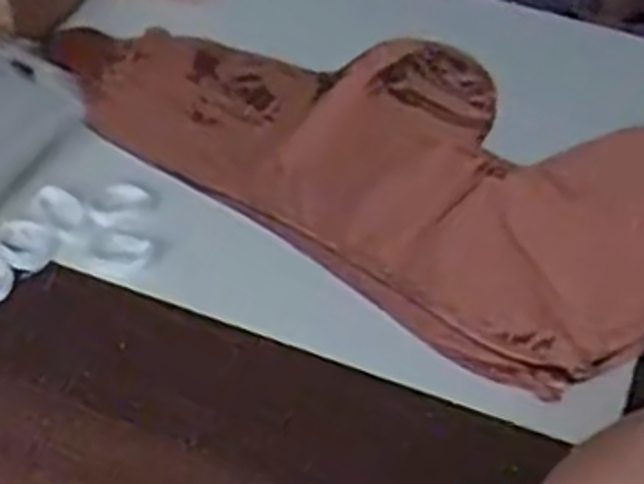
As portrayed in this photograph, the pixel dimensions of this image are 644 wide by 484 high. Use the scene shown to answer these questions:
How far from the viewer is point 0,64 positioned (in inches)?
23.93

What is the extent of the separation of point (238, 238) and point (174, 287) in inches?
1.87

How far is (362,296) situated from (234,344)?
2.89 inches

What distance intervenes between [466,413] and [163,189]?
0.703 ft

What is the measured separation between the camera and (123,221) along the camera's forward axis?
1.881ft

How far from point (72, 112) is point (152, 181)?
0.212 feet

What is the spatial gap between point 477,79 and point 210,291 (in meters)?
0.26

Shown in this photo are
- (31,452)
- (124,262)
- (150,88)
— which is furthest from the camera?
(150,88)

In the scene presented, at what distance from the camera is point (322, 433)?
495 mm

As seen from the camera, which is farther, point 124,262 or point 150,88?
point 150,88

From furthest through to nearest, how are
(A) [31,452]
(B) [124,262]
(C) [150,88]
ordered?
(C) [150,88]
(B) [124,262]
(A) [31,452]

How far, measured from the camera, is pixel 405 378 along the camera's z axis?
0.52 meters

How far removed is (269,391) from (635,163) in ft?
0.95

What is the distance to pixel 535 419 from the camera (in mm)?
509

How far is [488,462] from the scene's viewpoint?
0.49 metres

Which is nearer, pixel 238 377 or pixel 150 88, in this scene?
pixel 238 377

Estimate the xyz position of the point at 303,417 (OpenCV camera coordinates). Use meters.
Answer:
(-0.009, 0.085, 0.502)

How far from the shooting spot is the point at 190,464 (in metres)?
0.49

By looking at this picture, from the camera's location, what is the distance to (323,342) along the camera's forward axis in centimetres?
53.1

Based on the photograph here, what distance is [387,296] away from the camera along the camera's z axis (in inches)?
22.14

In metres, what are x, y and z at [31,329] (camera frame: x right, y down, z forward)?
(-0.148, 0.045, 0.531)

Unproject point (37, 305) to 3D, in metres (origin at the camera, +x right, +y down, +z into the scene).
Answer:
(-0.147, 0.033, 0.539)
